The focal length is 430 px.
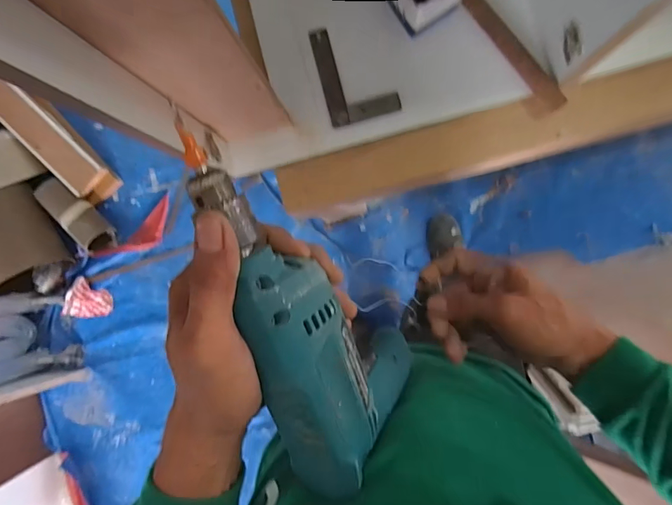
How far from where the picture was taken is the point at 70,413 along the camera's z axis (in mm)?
1575

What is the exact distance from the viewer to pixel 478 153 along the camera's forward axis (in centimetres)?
82.9

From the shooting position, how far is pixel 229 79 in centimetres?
55.6

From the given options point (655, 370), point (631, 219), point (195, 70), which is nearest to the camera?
point (655, 370)

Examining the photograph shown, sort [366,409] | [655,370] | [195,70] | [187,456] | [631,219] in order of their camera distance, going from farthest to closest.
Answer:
[631,219] > [195,70] > [655,370] > [366,409] > [187,456]

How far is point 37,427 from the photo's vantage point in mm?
1475

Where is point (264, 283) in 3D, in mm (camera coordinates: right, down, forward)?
(-40, 18, 241)

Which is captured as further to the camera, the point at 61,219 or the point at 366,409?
the point at 61,219

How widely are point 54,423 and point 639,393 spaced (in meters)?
1.802

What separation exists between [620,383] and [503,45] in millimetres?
602

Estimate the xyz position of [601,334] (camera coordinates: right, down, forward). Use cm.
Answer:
(22.1, 6.8, 35.8)

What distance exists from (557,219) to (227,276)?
1354 mm

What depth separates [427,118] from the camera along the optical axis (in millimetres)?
784

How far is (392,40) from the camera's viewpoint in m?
0.760

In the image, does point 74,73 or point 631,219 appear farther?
point 631,219

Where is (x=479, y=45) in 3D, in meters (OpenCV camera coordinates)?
(0.245, -0.354, 0.735)

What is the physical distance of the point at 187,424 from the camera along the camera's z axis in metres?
0.247

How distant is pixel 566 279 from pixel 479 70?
2.351ft

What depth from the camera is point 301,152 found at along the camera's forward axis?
781 mm

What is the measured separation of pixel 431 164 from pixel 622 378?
1.901ft

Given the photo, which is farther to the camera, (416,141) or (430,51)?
(416,141)

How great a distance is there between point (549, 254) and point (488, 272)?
1.085 m

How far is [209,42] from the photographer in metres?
0.480
